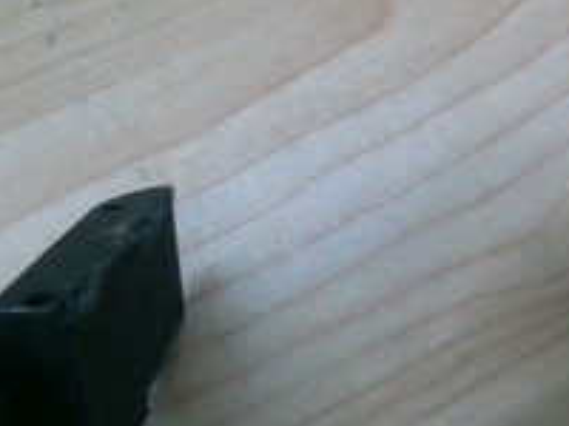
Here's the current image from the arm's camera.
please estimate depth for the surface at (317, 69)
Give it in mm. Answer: about 125 millimeters
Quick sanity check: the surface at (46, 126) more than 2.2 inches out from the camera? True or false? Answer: true
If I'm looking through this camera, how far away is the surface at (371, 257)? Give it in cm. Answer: about 10.6 centimeters
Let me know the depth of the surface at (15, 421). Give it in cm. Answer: about 6.7 centimeters
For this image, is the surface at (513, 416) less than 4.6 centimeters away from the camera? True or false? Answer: false
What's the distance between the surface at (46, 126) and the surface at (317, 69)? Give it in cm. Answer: about 5.3 centimeters
